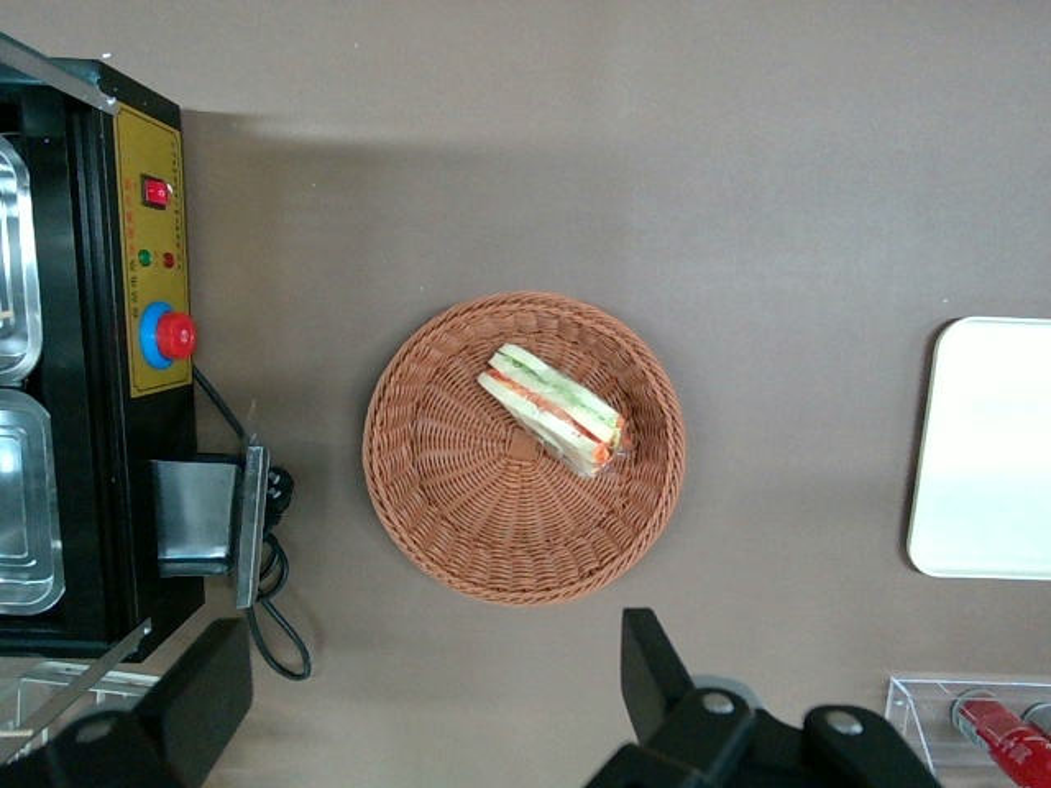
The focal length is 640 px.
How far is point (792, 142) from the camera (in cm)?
58.7
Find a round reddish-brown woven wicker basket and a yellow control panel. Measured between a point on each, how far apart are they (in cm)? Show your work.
Round reddish-brown woven wicker basket: pixel (478, 544), depth ≈ 63.2 cm
Yellow control panel: pixel (145, 247), depth ≈ 52.4 cm
Offset across the image ≈ 37.9 cm
Depth offset = 63.2 − 52.4 = 10.8 cm
Straight-line distance = √(offset across the image² + depth offset²) = √(37.9² + 10.8²) = 39.4 cm
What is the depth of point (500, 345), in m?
0.600
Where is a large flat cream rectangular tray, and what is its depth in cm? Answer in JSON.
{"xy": [986, 452], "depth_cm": 63.3}
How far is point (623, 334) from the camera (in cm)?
55.9
